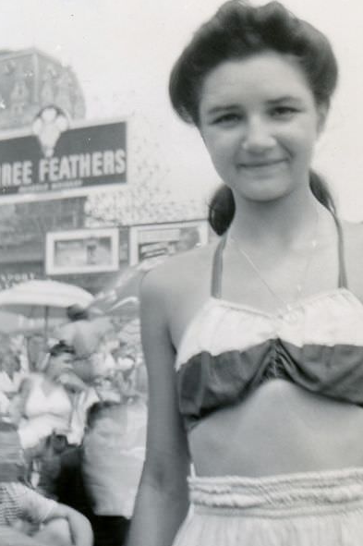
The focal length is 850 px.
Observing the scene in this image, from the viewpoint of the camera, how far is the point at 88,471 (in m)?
1.75

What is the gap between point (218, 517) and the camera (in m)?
1.39

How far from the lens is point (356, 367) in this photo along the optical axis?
1336mm

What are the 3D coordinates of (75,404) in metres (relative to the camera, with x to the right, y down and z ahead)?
(-0.22, 0.27, 1.77)

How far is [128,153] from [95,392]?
49 centimetres

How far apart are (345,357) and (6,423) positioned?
31.7 inches

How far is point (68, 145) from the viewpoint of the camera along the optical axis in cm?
178

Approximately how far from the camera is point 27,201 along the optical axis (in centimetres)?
181

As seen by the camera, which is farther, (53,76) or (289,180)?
(53,76)

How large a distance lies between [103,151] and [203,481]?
2.34 feet

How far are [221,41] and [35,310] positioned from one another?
695 mm

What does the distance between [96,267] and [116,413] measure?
30 cm

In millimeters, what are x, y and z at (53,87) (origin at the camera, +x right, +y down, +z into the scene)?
(-269, -389, 1771)

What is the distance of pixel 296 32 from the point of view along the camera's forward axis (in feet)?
4.76

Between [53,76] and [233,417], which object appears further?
[53,76]

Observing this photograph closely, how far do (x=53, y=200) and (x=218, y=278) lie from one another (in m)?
0.48

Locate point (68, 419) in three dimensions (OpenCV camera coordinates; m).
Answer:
(-0.23, 0.30, 1.78)

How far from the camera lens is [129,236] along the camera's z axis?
5.69ft

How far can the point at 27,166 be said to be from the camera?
5.97ft

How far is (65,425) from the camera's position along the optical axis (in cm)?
178

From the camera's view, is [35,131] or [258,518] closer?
[258,518]
